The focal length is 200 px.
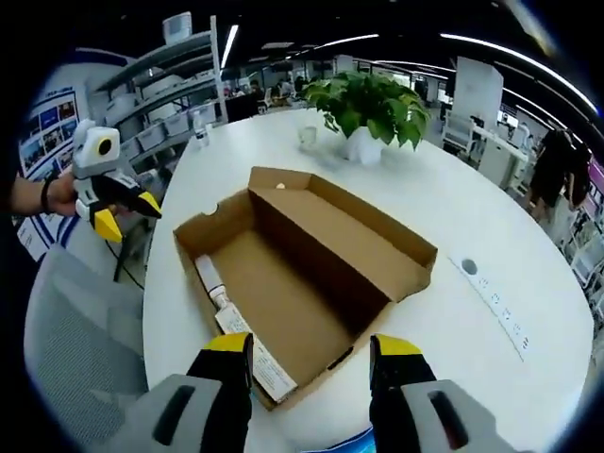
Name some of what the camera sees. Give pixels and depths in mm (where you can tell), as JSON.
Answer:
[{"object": "box", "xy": [302, 274], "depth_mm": 307}, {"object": "small glass", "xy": [307, 137]}, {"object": "potted plant", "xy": [368, 109], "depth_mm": 422}]

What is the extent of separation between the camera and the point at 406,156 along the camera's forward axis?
2.117 ft

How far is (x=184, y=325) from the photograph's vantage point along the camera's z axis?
0.25 m

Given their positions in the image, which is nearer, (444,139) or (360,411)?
(360,411)

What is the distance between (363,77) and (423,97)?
5.81 metres

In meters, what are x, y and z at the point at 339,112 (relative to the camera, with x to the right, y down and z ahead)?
(0.076, -0.351, 0.454)

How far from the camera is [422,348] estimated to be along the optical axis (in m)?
0.21

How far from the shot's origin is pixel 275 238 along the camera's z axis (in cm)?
34.3

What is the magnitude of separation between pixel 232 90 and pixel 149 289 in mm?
5699

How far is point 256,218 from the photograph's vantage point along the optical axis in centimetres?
36.7

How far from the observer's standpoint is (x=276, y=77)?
4060mm

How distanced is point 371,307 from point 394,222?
0.17m

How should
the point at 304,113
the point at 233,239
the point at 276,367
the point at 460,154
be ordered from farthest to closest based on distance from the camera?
the point at 460,154, the point at 304,113, the point at 233,239, the point at 276,367

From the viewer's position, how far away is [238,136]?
2.967ft

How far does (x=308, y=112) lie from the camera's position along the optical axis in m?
1.26

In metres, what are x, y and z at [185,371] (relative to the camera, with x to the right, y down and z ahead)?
(-0.176, 0.181, 0.196)

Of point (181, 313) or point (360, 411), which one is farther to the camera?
point (181, 313)

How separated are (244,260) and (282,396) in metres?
0.23
